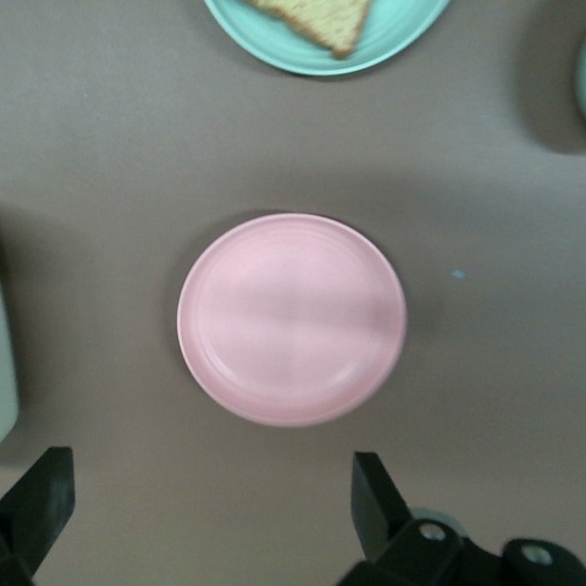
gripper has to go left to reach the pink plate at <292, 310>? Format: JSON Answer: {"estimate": false}
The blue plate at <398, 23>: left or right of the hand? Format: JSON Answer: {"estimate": "right"}
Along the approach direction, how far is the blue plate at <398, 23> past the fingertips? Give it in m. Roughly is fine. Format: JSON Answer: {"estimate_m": 0.20}
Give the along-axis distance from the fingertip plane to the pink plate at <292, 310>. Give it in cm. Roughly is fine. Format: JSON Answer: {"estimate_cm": 27}
